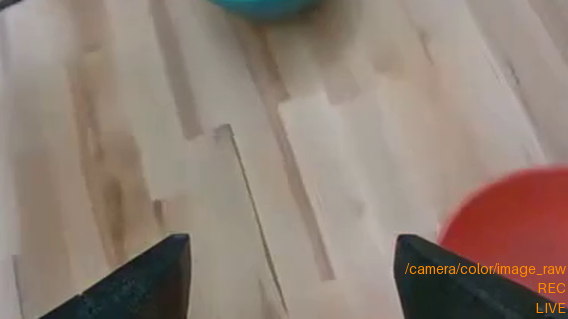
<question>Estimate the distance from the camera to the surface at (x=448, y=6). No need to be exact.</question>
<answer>17 inches.</answer>
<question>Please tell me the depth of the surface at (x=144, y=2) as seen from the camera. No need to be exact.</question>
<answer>19 inches.</answer>
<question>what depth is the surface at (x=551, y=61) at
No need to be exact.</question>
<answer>15 inches.</answer>
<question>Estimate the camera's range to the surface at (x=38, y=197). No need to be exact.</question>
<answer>17 inches.</answer>
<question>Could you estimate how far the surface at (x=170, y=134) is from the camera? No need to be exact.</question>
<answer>17 inches.</answer>
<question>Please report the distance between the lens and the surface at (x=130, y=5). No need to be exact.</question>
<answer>19 inches.</answer>
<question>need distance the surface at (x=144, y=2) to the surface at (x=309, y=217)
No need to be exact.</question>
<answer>11 inches.</answer>
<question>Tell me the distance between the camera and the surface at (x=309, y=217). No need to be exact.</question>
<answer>15 inches.</answer>
